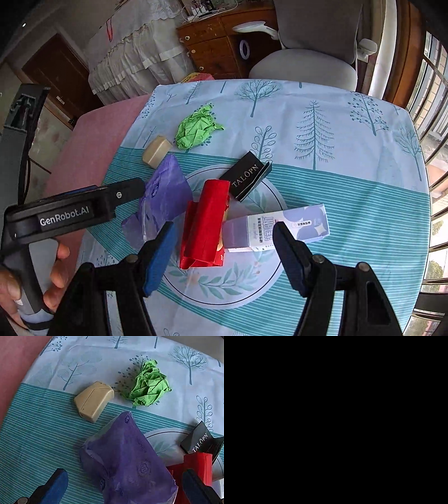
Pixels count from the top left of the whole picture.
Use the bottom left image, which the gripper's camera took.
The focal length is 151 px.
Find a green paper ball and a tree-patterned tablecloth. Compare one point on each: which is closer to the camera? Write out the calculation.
Green paper ball: at (149, 385), depth: about 20.2 cm
Tree-patterned tablecloth: at (80, 344), depth: about 27.8 cm
Compare the depths: 20.2 < 27.8
Closer: green paper ball
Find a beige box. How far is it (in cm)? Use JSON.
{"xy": [94, 400], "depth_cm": 20.8}
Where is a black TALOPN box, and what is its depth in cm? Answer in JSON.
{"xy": [199, 441], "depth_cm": 21.3}
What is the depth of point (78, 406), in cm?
20.6
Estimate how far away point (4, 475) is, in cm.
18.5
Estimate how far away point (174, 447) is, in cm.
21.7
